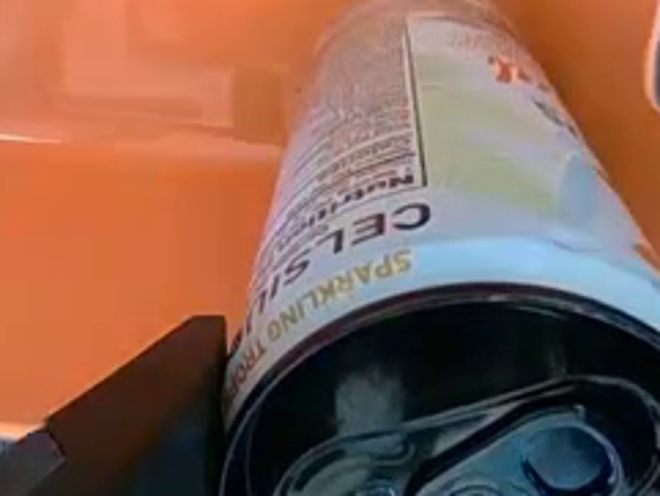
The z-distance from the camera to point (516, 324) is 7.7 centimeters.
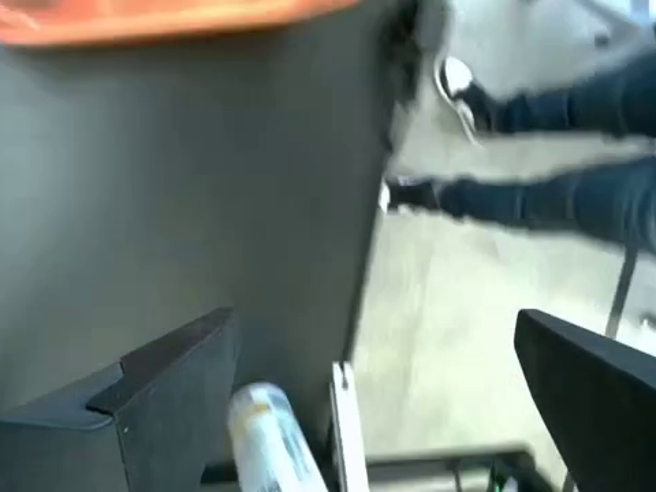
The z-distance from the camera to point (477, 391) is 172.1 centimeters.
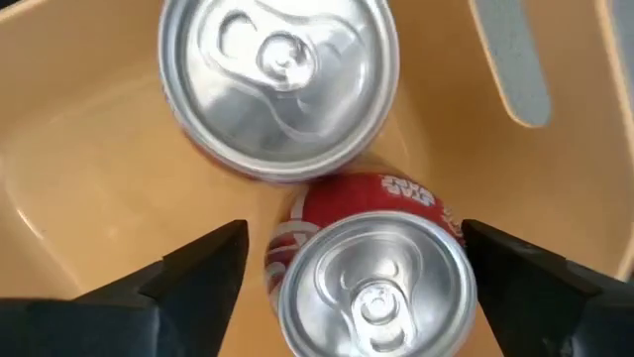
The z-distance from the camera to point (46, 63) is 13.5 centimeters.
